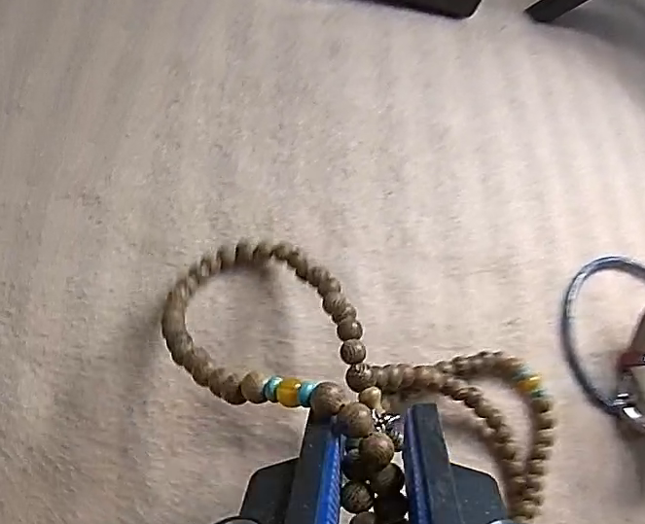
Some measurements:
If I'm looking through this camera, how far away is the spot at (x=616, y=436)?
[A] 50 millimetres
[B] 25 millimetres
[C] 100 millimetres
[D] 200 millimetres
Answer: D
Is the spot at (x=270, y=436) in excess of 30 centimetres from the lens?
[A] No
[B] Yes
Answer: A
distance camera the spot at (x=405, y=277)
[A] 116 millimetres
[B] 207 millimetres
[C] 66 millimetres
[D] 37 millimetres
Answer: B
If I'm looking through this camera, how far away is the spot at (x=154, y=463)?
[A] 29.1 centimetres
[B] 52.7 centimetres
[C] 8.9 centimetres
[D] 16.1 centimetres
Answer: D
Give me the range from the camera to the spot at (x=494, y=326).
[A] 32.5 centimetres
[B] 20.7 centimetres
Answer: B
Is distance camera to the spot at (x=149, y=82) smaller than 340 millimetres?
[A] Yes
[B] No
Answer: A
